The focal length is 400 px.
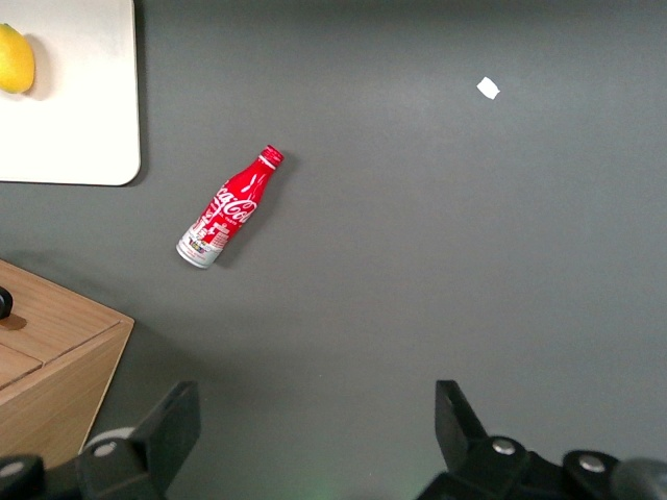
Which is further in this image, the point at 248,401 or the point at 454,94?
the point at 248,401

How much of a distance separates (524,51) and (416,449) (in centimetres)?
59.8

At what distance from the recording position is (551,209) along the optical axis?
1.862ft

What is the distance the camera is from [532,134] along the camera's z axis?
553 mm

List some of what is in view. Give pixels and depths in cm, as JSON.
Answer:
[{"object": "bottle", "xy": [229, 208], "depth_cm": 51.7}]

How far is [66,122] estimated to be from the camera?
0.548 metres

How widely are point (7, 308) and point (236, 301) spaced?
10.50 inches

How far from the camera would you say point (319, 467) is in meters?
0.624

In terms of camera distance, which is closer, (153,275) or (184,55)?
(184,55)

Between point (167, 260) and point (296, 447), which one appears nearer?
point (167, 260)

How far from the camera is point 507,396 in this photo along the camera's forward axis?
0.608 m

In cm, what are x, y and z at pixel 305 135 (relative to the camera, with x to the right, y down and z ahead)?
(-4.5, -15.8, 55.3)

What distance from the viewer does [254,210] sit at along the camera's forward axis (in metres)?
0.569

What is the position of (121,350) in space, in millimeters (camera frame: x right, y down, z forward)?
(-316, 146, 580)

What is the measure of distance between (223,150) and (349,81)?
19.7cm

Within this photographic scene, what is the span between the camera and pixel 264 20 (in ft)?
1.746

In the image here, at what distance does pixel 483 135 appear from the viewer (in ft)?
1.812

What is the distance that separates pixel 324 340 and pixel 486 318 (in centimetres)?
24.0
